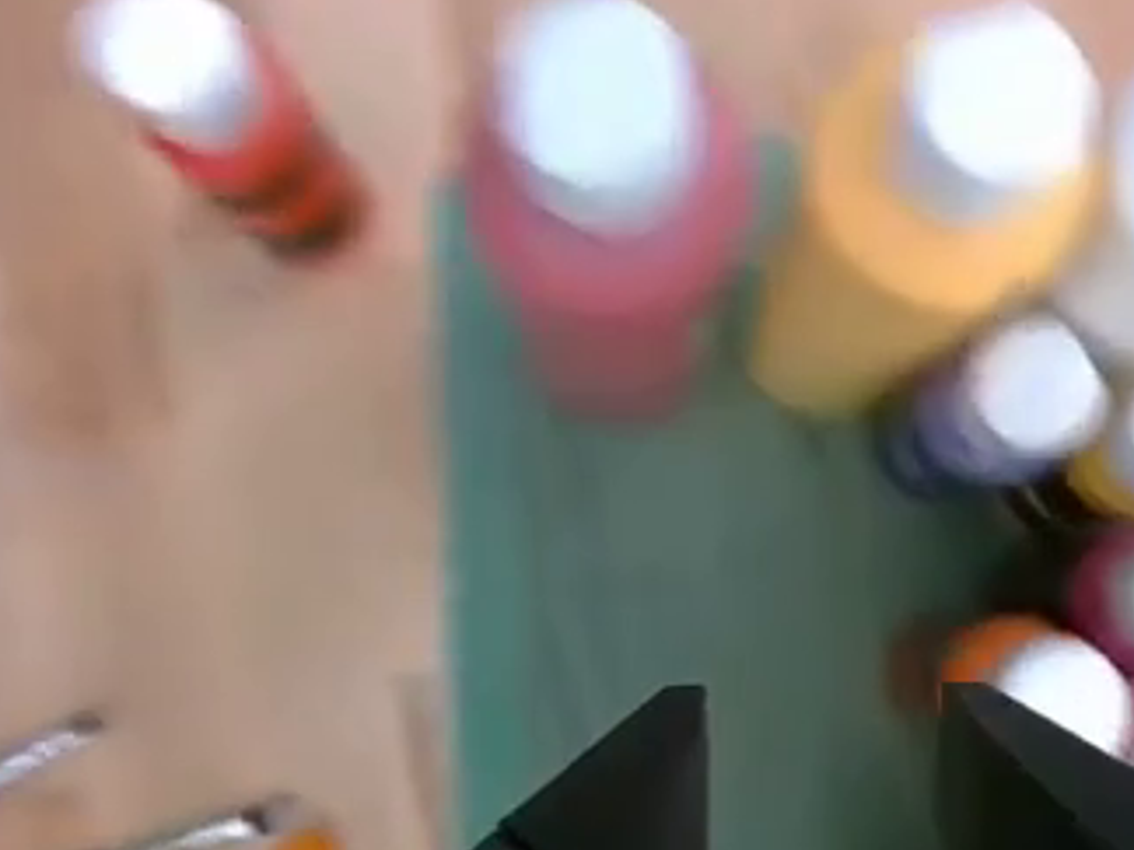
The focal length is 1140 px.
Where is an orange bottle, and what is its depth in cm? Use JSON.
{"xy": [943, 166], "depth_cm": 16.8}
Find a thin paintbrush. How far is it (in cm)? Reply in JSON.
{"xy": [57, 743], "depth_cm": 30.3}
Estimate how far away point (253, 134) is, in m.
0.24
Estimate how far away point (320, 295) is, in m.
0.32
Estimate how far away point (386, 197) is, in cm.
31.9
